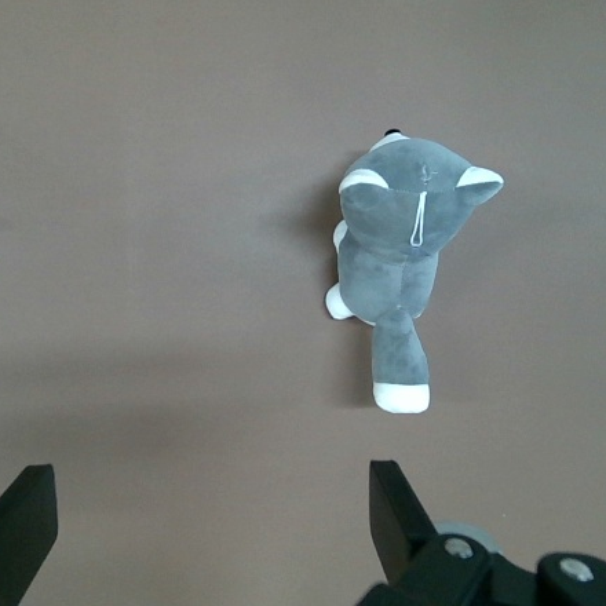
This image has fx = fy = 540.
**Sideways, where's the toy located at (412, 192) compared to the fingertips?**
It's 15.3 cm right.

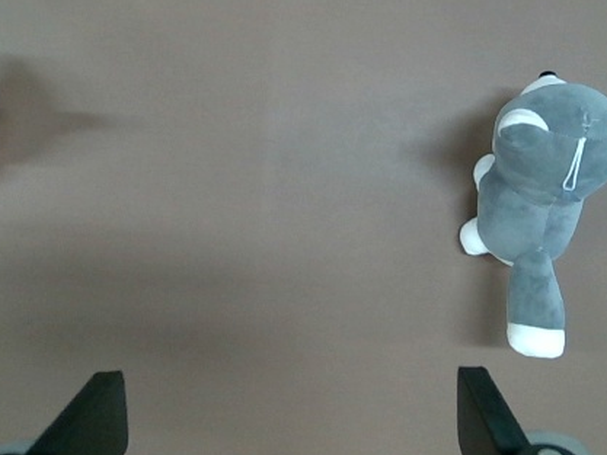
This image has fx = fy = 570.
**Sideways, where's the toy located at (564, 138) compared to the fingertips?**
It's 21.5 cm right.

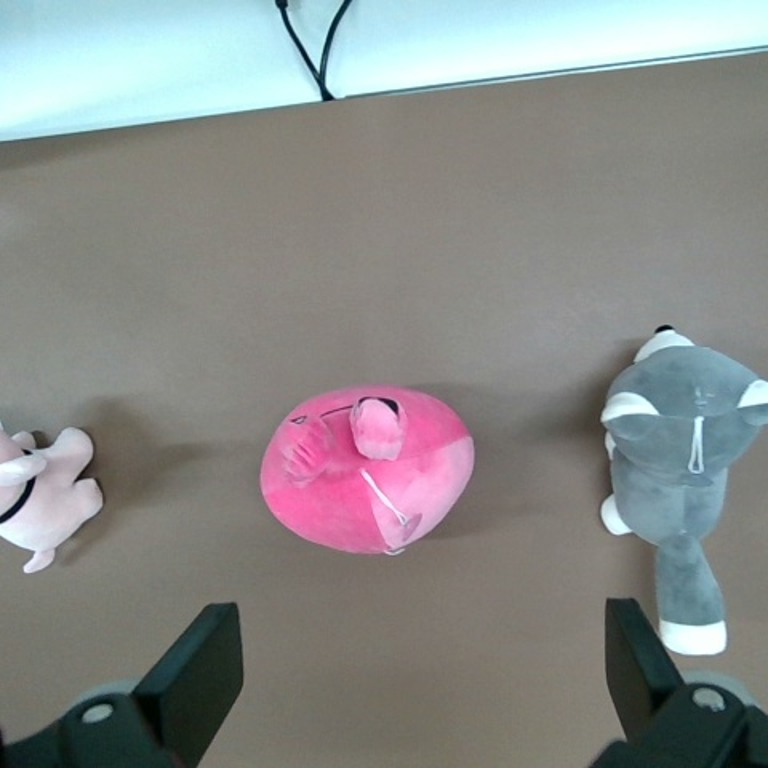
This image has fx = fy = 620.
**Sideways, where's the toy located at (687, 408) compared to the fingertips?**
It's 17.9 cm right.

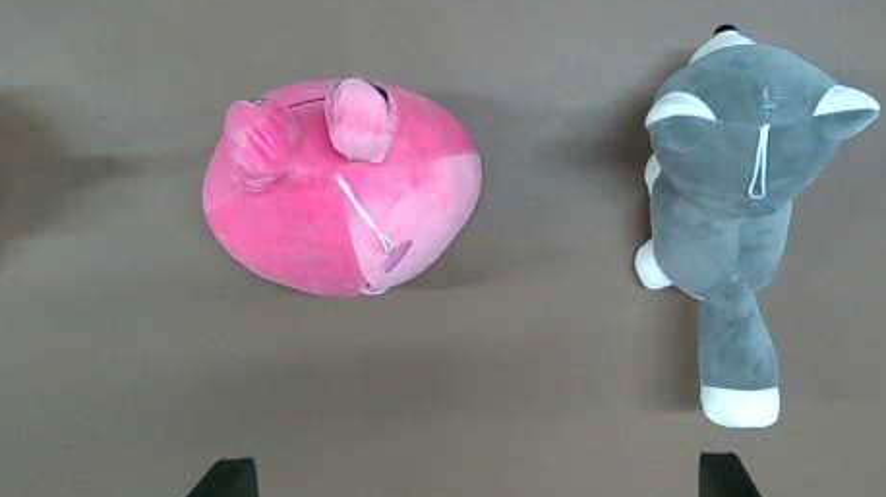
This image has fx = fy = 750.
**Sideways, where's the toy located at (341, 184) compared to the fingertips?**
It's 10.0 cm left.

